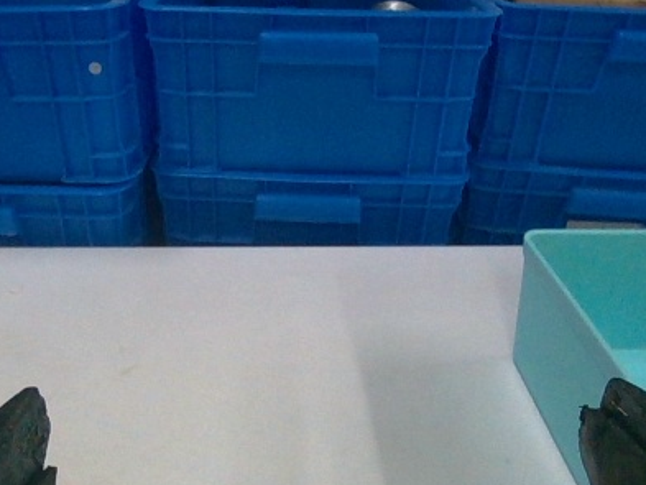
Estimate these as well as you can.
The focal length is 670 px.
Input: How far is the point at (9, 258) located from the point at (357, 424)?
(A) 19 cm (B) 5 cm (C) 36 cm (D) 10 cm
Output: C
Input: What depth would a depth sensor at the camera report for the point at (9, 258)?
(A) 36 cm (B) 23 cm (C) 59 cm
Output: C
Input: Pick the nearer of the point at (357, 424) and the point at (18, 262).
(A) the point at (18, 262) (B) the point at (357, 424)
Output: B
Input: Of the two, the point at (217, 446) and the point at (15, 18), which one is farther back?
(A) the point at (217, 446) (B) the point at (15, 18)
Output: B
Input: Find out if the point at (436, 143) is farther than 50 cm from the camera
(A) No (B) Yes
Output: B
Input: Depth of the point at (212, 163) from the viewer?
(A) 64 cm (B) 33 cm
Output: A
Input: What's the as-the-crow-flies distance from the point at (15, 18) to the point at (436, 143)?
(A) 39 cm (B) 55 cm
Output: A
